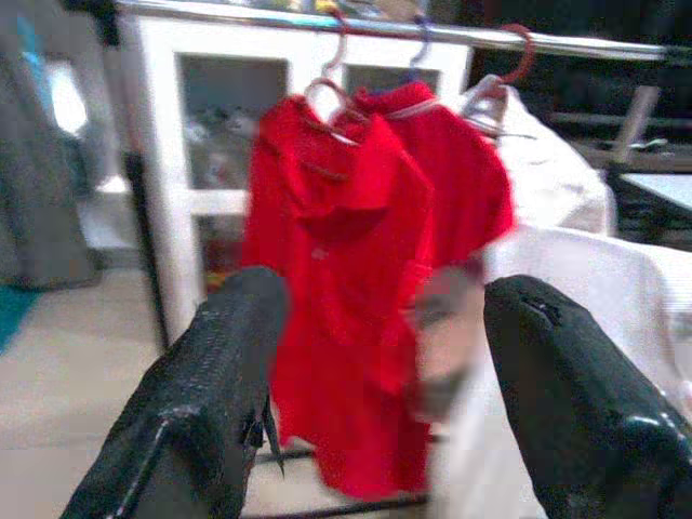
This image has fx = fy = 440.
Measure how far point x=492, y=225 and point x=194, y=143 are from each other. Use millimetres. About 767 millimetres.
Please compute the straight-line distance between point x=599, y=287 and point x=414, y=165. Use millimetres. Roughly 238 millimetres.
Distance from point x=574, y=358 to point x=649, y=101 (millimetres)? About 712 millimetres apart.
